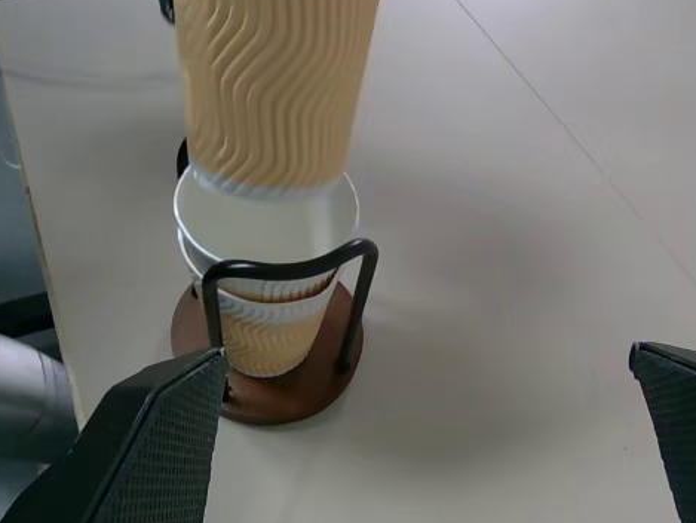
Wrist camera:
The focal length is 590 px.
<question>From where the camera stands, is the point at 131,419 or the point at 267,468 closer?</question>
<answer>Looks like the point at 131,419.</answer>
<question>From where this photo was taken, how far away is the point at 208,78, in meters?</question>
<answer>Somewhere near 0.172 m.</answer>
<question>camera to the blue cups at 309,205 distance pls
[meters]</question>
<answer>I can't see the blue cups here.</answer>
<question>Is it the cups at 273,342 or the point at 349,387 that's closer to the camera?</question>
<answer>The closer one is the cups at 273,342.</answer>
